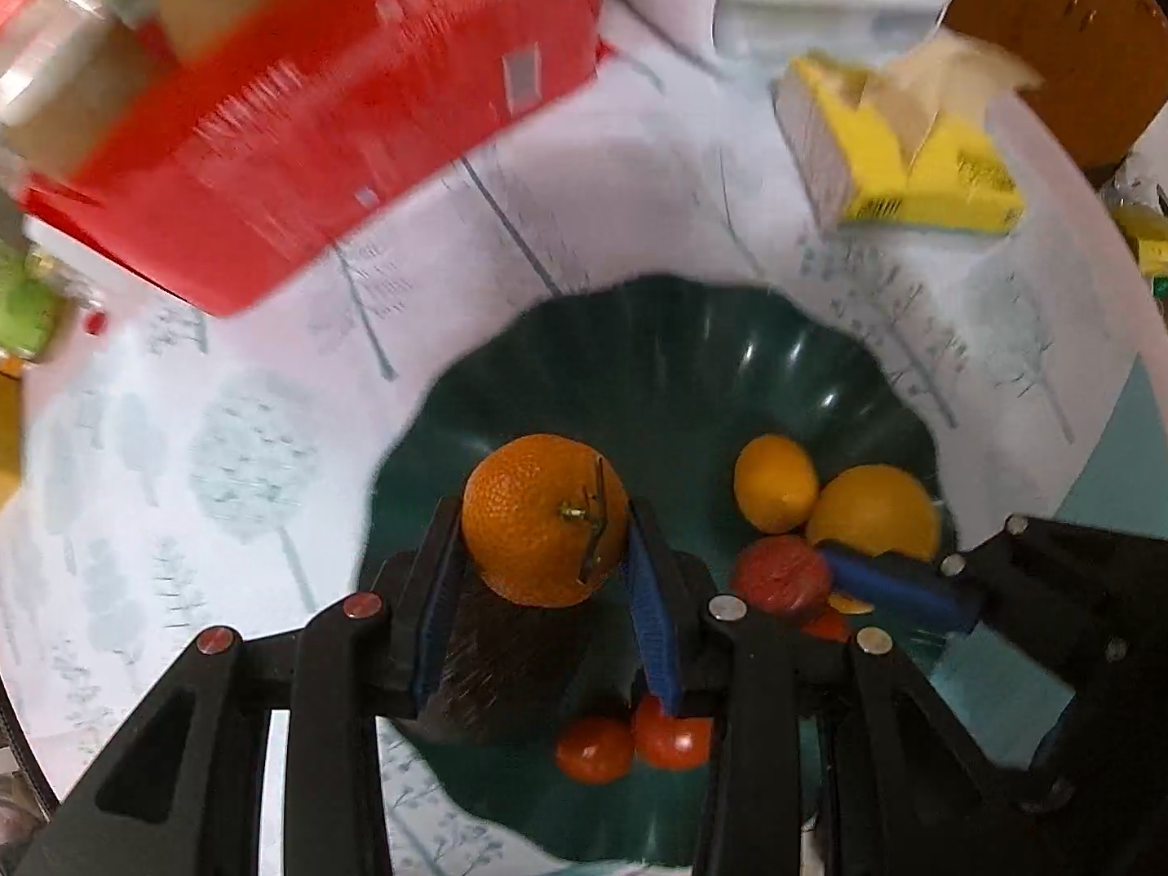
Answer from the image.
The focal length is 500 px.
- the large orange at (532, 512) width (real): 4 centimetres
- measured distance the green bowl at (663, 373) to the large orange at (532, 512): 11 centimetres
- proximity winner the green bowl vs the large orange at (532, 512): The large orange
- estimated depth of the small orange at (776, 483): 16 centimetres
